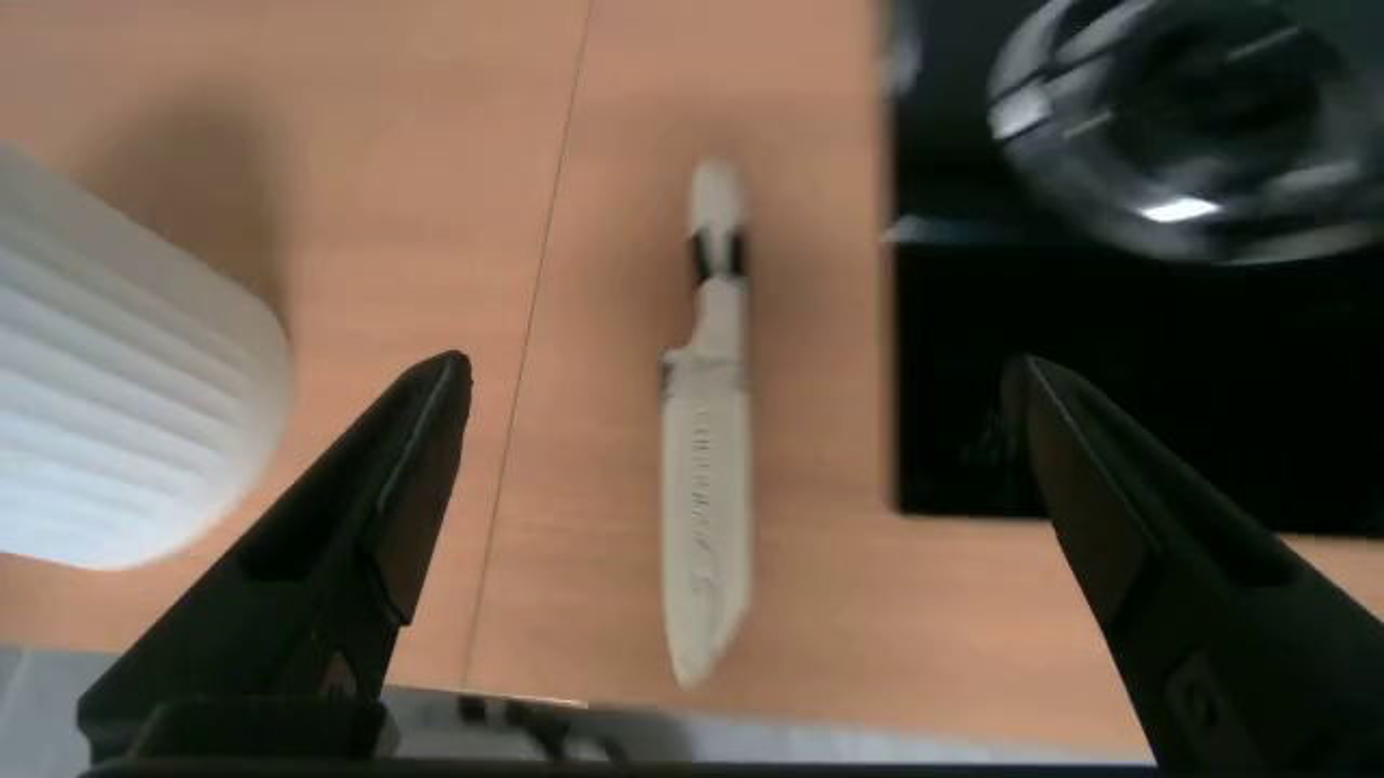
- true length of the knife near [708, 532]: 26.7 cm
